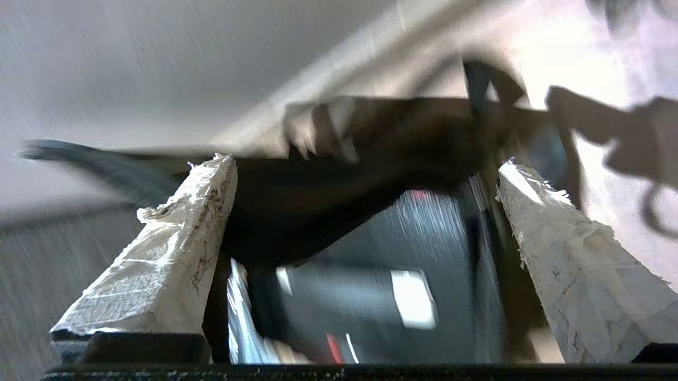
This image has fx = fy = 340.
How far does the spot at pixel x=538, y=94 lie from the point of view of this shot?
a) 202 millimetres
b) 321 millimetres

b

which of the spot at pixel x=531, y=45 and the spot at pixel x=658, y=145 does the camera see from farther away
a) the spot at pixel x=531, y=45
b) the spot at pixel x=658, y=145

a

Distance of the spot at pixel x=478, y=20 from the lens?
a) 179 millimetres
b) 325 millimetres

b

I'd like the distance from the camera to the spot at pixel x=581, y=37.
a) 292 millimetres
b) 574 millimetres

a

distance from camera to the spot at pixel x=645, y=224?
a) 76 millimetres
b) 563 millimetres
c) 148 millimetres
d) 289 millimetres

d

